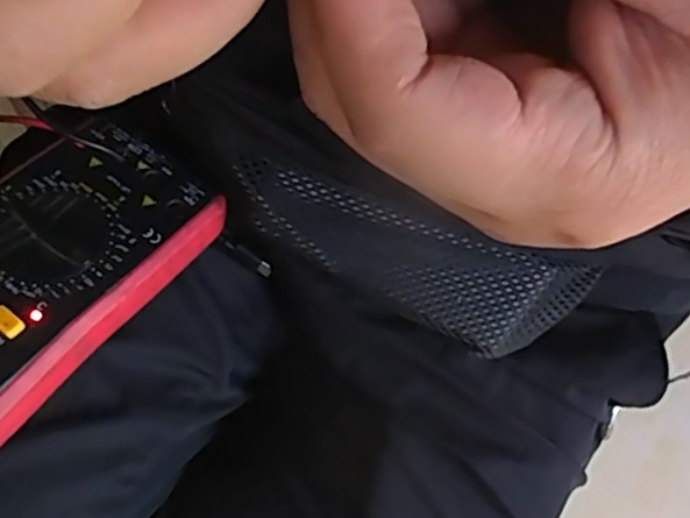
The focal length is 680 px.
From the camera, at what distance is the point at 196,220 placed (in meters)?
0.28

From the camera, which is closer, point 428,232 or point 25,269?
point 25,269

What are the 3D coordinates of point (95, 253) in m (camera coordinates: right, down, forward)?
(-0.099, -0.002, 0.261)

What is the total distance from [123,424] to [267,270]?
0.10 meters

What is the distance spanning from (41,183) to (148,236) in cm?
5.3

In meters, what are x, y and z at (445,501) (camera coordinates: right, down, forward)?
(0.044, 0.109, 0.306)

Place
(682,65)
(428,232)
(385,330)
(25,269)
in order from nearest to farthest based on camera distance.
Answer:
(682,65), (25,269), (428,232), (385,330)

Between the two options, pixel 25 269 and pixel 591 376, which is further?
pixel 591 376

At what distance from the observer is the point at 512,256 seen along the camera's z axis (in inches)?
11.07

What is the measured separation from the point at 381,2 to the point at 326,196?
0.550 ft

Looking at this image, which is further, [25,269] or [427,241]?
[427,241]

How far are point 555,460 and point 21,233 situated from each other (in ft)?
0.83

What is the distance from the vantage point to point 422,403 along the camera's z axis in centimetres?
31.0

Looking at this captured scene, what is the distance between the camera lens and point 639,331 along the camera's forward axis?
0.33 meters

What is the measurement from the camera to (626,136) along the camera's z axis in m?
0.12

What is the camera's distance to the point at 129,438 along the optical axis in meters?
0.28

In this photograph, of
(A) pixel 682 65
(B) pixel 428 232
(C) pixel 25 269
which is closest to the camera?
(A) pixel 682 65

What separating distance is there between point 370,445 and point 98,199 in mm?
162

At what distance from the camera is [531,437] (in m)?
0.31

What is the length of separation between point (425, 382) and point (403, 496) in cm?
5.2

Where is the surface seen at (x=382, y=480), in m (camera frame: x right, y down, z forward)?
(0.016, 0.100, 0.304)

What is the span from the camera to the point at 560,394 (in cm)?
31.6

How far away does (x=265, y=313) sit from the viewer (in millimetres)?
344
